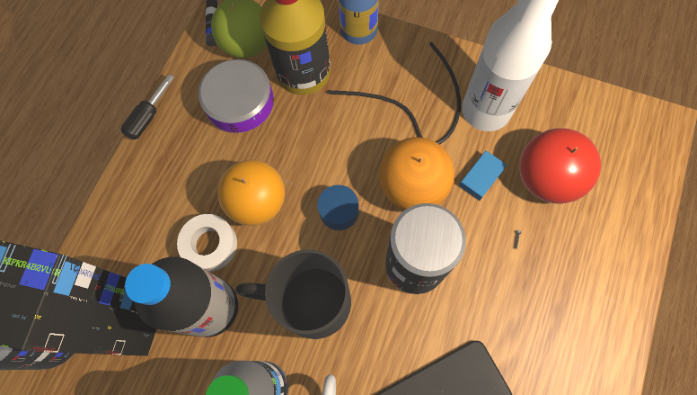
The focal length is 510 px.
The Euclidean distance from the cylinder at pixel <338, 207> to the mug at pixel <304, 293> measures 10.0 centimeters.
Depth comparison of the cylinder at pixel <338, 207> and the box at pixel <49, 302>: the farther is the cylinder.
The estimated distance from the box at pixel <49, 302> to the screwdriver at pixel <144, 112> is 30.3 centimeters.
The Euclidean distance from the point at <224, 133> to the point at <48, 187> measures 121.1 centimeters.
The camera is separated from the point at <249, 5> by 59.7 centimeters.
